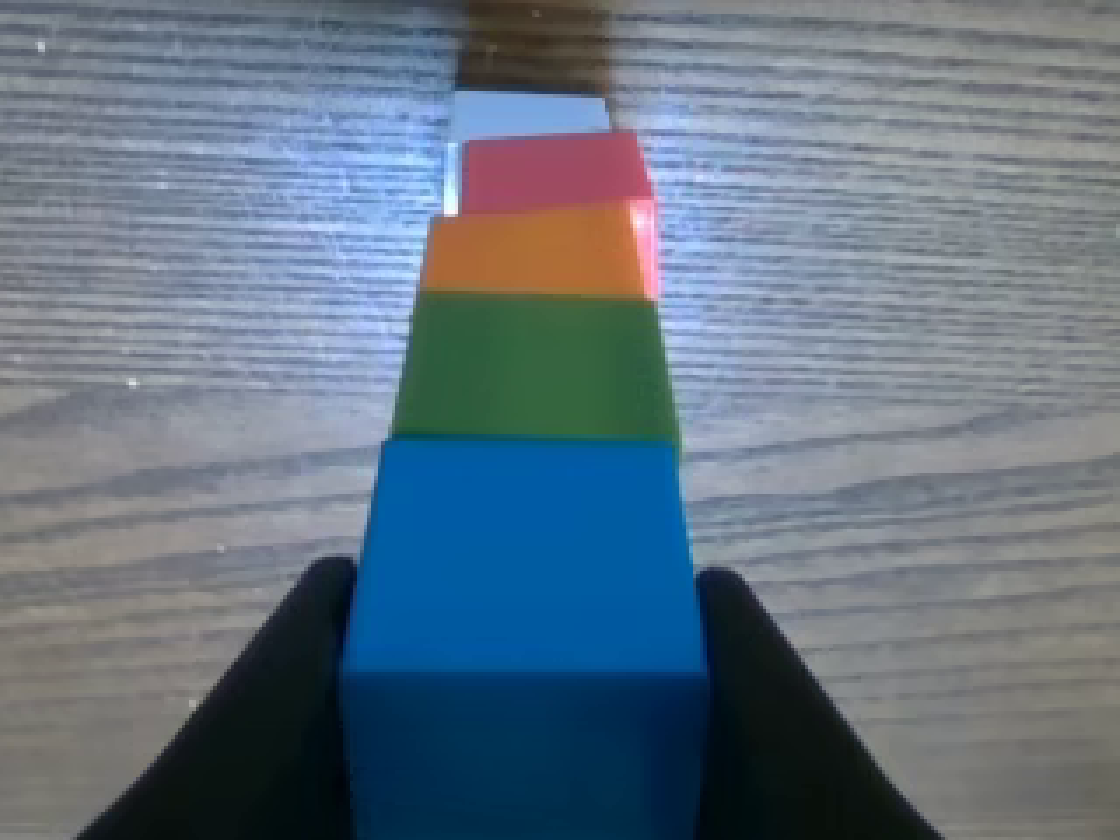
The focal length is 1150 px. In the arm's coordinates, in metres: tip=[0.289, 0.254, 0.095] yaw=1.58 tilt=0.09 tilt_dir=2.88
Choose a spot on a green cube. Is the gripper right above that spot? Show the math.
Green cube: at (540, 369)
Going straight down, the gripper lands at: (523, 630)
Error right in the image: about 0.001 m
Error up in the image: about 0.017 m
Image right, in the arm's axes = (cos(yaw), sin(yaw)) = (cos(1.58), sin(1.58)) = (-0.009, 1.000)
Image up, in the arm's axes = (-sin(yaw), cos(yaw)) = (-1.000, -0.009)
Move = error right * image right + error up * image up = 0.001 * (-0.009, 1.000) + 0.017 * (-1.000, -0.009) = (-0.017, 0.001) m
Target = tip + move = (0.289, 0.254) + (-0.017, 0.001) = (0.272, 0.255) m
Length of the move = sqrt((-0.017)^2 + 0.001^2) = 0.017 m
Lined up (within 0.02 m)? 0.017 < 0.02, so yes
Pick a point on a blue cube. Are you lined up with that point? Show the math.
Blue cube: at (526, 582)
Going straight down, the gripper lands at: (523, 630)
Error right in the image: about 0.000 m
Error up in the image: about 0.014 m
Image right, in the arm's axes = (cos(yaw), sin(yaw)) = (cos(1.58), sin(1.58)) = (-0.009, 1.000)
Image up, in the arm's axes = (-sin(yaw), cos(yaw)) = (-1.000, -0.009)
Move = error right * image right + error up * image up = 0.000 * (-0.009, 1.000) + 0.014 * (-1.000, -0.009) = (-0.014, 0.000) m
Target = tip + move = (0.289, 0.254) + (-0.014, 0.000) = (0.275, 0.254) m
Length of the move = sqrt((-0.014)^2 + 0.000^2) = 0.014 m
Lined up (within 0.02 m)? 0.014 < 0.02, so yes
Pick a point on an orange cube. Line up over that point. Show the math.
Orange cube: at (540, 250)
Going straight down, the gripper lands at: (523, 630)
Error right in the image: about 0.002 m
Error up in the image: about 0.019 m
Image right, in the arm's axes = (cos(yaw), sin(yaw)) = (cos(1.58), sin(1.58)) = (-0.009, 1.000)
Image up, in the arm's axes = (-sin(yaw), cos(yaw)) = (-1.000, -0.009)
Move = error right * image right + error up * image up = 0.002 * (-0.009, 1.000) + 0.019 * (-1.000, -0.009) = (-0.019, 0.002) m
Target = tip + move = (0.289, 0.254) + (-0.019, 0.002) = (0.270, 0.256) m
Length of the move = sqrt((-0.019)^2 + 0.002^2) = 0.019 m
Lined up before moving (within 0.02 m)? 0.019 < 0.02, so yes
